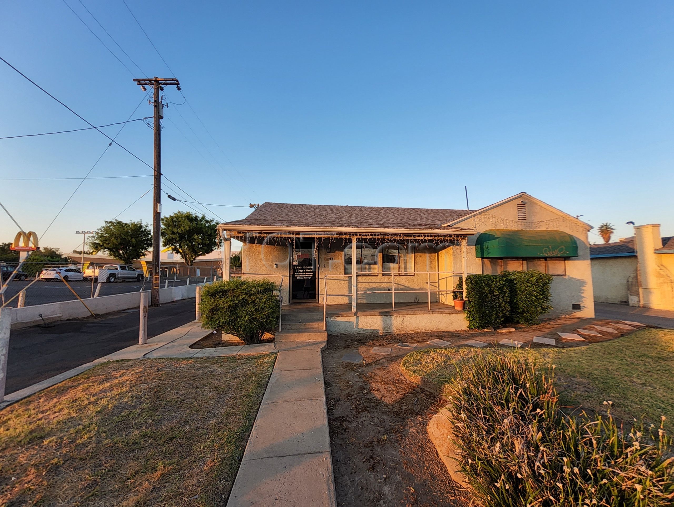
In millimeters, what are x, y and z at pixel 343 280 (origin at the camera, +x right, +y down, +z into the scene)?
(244, 1017, 9852)

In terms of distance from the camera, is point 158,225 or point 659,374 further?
point 158,225

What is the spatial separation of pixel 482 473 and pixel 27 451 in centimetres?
439

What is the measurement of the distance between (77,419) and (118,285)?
23571mm

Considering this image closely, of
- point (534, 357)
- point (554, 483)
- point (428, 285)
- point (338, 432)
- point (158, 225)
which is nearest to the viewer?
point (554, 483)

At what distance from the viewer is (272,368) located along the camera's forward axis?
5035mm

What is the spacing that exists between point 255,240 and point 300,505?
7636 millimetres

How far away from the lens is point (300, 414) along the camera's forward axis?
337cm

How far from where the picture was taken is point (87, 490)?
221 cm

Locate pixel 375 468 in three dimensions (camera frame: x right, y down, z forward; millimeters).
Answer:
(380, 2118, 2561)

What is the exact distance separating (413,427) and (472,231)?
691cm

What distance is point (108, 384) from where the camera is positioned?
4.25 metres

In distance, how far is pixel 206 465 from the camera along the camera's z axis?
249 cm

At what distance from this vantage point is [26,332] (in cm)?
802

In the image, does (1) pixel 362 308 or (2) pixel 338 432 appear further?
(1) pixel 362 308

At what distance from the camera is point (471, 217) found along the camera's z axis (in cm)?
941

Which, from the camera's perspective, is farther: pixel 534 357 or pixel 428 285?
pixel 428 285

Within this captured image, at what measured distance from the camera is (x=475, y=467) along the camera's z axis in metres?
2.19

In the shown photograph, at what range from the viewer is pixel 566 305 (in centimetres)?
952

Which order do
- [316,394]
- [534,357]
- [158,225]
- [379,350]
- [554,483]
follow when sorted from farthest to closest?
[158,225]
[379,350]
[534,357]
[316,394]
[554,483]

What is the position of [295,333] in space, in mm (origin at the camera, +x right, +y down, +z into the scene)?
(-1093, 2089, 6809)

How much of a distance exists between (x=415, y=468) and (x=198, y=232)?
30.4 m

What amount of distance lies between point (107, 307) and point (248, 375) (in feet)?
37.0
